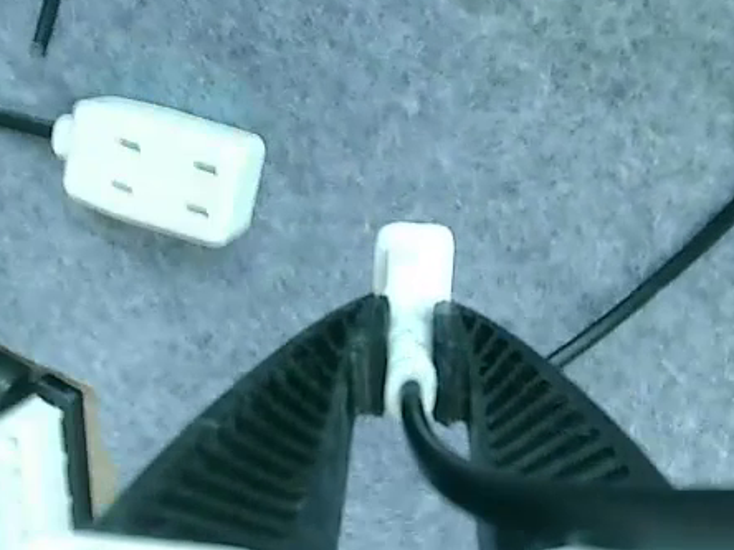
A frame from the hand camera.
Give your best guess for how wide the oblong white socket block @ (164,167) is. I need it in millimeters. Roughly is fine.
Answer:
34 mm, roughly.
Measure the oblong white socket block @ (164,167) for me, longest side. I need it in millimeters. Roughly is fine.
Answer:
Maybe 59 mm.
